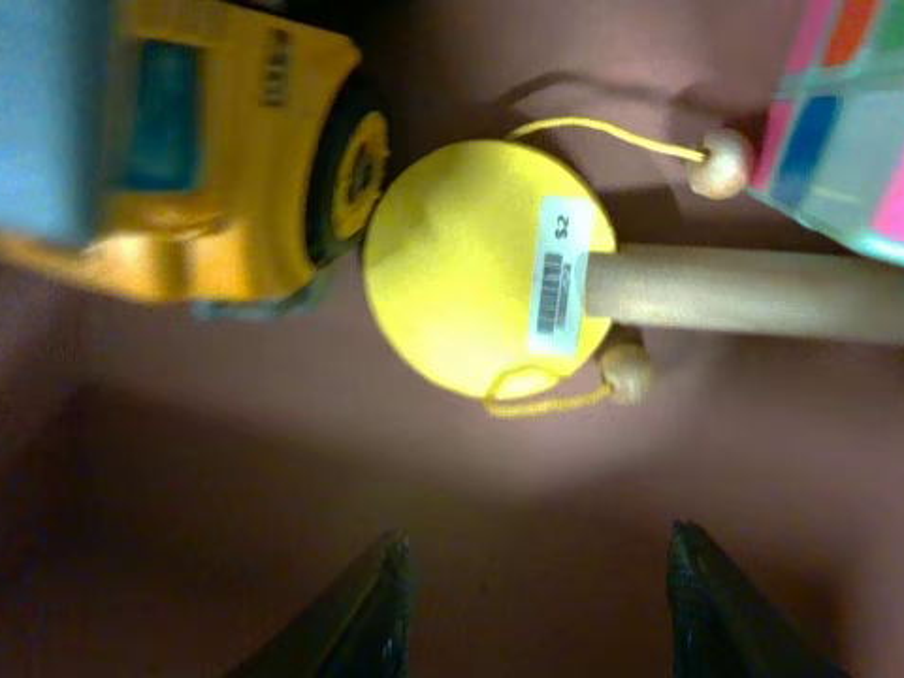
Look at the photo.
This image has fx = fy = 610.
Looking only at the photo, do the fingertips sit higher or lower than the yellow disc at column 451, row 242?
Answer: The fingertips are lower in the photo.
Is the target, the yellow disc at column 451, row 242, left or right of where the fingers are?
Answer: left
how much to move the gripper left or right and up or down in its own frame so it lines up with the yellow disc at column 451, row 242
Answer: Shift 1.4 cm left and 3.9 cm up.
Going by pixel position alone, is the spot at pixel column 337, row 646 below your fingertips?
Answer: Yes.
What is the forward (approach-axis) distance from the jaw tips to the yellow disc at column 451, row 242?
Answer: Around 4.3 cm to go.
